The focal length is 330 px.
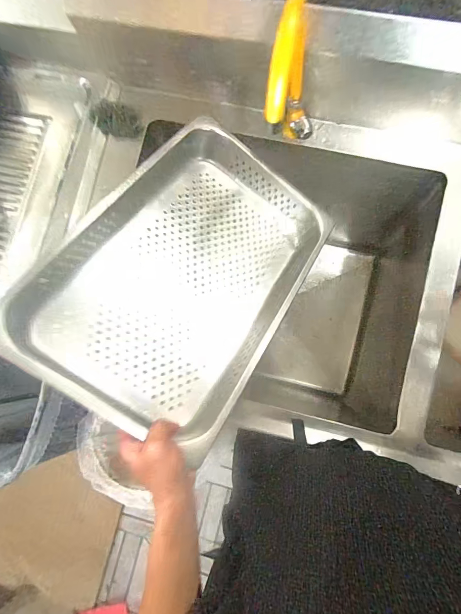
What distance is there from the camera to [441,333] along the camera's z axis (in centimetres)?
57.2

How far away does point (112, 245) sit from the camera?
1.789 ft

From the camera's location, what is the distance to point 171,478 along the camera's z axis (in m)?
0.394

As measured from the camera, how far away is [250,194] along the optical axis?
0.695m

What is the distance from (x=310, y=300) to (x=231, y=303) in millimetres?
628

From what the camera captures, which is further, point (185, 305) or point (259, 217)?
point (259, 217)

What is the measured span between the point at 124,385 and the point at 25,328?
5.75 inches

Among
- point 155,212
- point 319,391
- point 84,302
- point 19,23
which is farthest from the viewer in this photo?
point 319,391

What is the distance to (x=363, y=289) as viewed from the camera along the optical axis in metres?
1.085

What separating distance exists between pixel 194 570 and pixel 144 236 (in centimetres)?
48.2

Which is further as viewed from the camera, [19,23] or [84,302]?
[19,23]

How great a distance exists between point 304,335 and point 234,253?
63.2cm

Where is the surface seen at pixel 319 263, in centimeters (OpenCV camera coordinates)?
(30.5, -14.6, 113.4)

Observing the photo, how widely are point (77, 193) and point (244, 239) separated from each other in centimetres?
37.1

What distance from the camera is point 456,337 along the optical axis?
3.442 ft

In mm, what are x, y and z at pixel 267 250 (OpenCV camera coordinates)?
(74, -109, 661)

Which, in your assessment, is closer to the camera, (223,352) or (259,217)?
(223,352)

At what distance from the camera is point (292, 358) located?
119.3cm

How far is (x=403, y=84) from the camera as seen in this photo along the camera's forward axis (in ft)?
2.366

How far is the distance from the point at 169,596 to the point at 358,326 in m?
0.917

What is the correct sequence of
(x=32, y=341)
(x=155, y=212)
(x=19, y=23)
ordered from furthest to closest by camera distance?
(x=19, y=23) > (x=155, y=212) > (x=32, y=341)

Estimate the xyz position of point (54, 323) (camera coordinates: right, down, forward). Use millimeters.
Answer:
(-246, 26, 492)

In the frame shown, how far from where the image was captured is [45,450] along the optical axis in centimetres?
83.5
